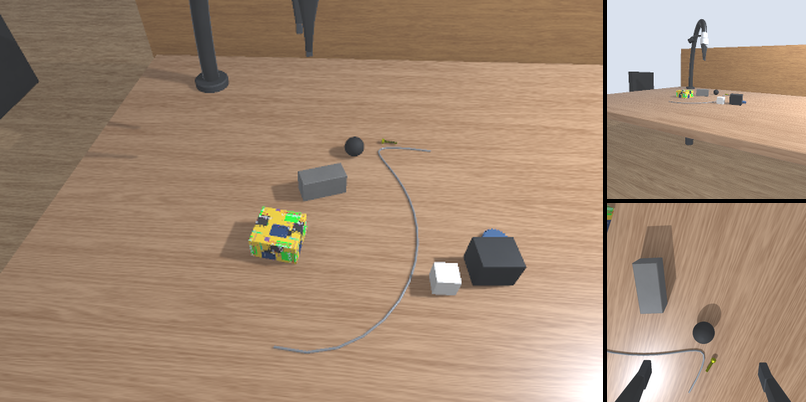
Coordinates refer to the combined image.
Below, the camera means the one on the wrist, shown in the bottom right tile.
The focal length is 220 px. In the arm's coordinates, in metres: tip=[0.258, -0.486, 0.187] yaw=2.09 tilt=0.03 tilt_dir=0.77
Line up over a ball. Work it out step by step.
Ball: pixel (703, 332)
Going straight down, the gripper lands at: (705, 276)
Error right in the picture ~ -0.003 m
Error up in the picture ~ -0.095 m
Picture right, in the arm's axes = (cos(yaw), sin(yaw)) = (cos(2.09), sin(2.09)) = (-0.496, 0.868)
Picture up, in the arm's axes = (-sin(yaw), cos(yaw)) = (-0.868, -0.496)
Move = error right * picture right + error up * picture up = -0.003 * (-0.496, 0.868) + (-0.095) * (-0.868, -0.496) = (0.084, 0.045) m
New position = tip + move = (0.258, -0.486) + (0.084, 0.045) = (0.342, -0.441) m
Length of the move = sqrt(0.084**2 + 0.045**2) = 0.095 m
Lined up before moving (within 0.02 m)? 0.095 >= 0.02, so no
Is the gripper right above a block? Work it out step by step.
Block: pixel (650, 285)
Going straight down, the gripper lands at: (705, 276)
Error right in the picture ~ -0.091 m
Error up in the picture ~ -0.003 m
Picture right, in the arm's axes = (cos(yaw), sin(yaw)) = (cos(2.09), sin(2.09)) = (-0.496, 0.868)
Picture up, in the arm's axes = (-sin(yaw), cos(yaw)) = (-0.868, -0.496)
Move = error right * picture right + error up * picture up = -0.091 * (-0.496, 0.868) + (-0.003) * (-0.868, -0.496) = (0.048, -0.077) m
New position = tip + move = (0.258, -0.486) + (0.048, -0.077) = (0.306, -0.563) m
Length of the move = sqrt(0.048**2 + (-0.077)**2) = 0.091 m
Lined up (within 0.02 m)? 0.091 >= 0.02, so no
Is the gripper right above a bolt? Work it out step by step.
Bolt: pixel (713, 361)
Going straight down, the gripper lands at: (705, 276)
Error right in the picture ~ 0.017 m
Error up in the picture ~ -0.179 m
Picture right, in the arm's axes = (cos(yaw), sin(yaw)) = (cos(2.09), sin(2.09)) = (-0.496, 0.868)
Picture up, in the arm's axes = (-sin(yaw), cos(yaw)) = (-0.868, -0.496)
Move = error right * picture right + error up * picture up = 0.017 * (-0.496, 0.868) + (-0.179) * (-0.868, -0.496) = (0.147, 0.104) m
New position = tip + move = (0.258, -0.486) + (0.147, 0.104) = (0.405, -0.382) m
Length of the move = sqrt(0.147**2 + 0.104**2) = 0.180 m
Lined up (within 0.02 m)? 0.180 >= 0.02, so no
